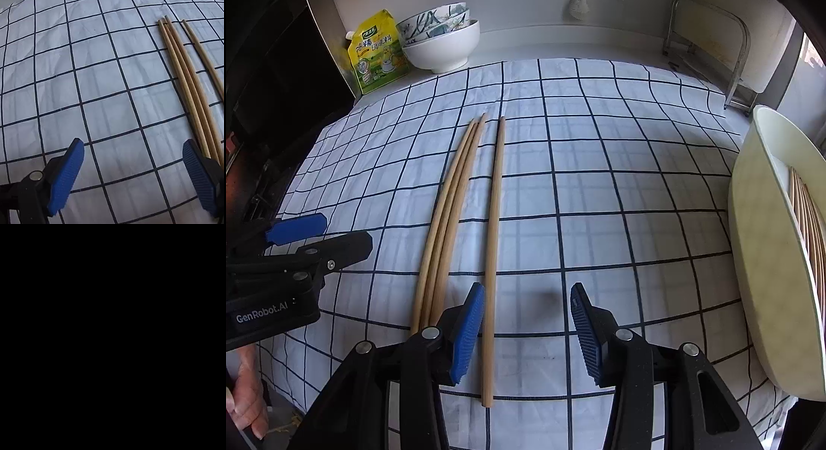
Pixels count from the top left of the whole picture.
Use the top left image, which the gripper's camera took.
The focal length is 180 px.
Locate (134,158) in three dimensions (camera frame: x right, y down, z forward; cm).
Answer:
(1.9, 4.1, 15.0)

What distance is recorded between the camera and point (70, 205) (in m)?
0.140

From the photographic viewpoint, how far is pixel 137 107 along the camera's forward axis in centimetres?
16.4

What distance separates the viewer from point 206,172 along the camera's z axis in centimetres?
7.7

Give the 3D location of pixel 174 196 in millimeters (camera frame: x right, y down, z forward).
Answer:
(52, 75, 136)

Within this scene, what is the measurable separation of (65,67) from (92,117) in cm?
6.5

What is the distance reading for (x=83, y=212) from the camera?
0.452 feet

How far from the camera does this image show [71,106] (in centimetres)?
17.0

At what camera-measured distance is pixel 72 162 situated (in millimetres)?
100

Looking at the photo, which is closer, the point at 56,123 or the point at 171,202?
the point at 171,202

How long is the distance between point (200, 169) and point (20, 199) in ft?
0.289

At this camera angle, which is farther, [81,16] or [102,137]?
[81,16]

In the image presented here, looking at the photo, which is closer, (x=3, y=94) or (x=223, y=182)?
(x=223, y=182)

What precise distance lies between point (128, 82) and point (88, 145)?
7.2 cm

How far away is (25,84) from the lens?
0.182m

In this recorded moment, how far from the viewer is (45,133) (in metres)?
0.163

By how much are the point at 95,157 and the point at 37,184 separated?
81 mm
